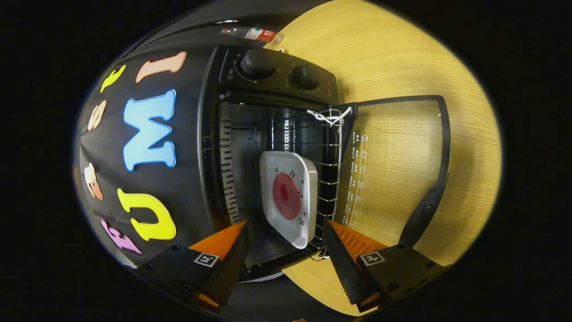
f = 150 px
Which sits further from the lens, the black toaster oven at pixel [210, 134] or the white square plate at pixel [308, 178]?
The white square plate
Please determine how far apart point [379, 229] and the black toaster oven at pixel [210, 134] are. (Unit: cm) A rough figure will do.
About 25 cm
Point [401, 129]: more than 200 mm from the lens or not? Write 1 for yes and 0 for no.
0
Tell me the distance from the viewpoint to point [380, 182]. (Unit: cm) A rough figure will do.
About 17 cm
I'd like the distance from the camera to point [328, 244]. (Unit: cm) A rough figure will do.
About 12 cm
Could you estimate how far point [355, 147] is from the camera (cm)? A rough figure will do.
About 19 cm
